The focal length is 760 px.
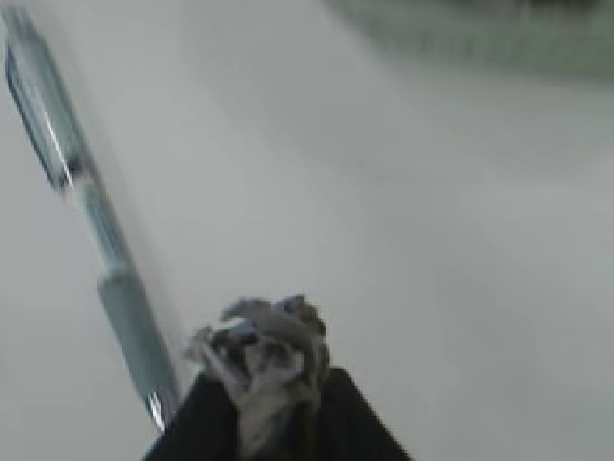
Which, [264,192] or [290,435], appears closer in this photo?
[290,435]

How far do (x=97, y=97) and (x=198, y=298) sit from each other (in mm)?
76

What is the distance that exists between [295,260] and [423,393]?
2.33 inches

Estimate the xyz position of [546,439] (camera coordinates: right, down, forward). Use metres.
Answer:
(0.075, 0.066, 0.245)

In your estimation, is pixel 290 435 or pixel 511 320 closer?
pixel 290 435

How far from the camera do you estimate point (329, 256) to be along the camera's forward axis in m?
0.25

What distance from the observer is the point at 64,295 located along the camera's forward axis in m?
0.26

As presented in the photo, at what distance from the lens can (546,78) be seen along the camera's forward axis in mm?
241

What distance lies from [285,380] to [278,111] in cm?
15.5

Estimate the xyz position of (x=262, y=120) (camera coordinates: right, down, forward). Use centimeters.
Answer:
(-1.5, -3.6, 25.2)

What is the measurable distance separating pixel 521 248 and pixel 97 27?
0.16 meters

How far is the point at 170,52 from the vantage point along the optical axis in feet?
0.83

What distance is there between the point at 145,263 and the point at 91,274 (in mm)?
19

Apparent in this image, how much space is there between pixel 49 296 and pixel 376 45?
0.455 ft

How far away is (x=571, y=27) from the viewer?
0.24 m

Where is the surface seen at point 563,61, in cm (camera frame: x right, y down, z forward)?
(7.8, -5.2, 23.9)

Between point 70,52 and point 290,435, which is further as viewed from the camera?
point 70,52

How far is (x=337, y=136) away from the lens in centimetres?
24.9

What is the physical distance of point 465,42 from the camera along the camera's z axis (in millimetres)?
241

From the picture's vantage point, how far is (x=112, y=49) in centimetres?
25.6

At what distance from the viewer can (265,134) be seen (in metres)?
0.25
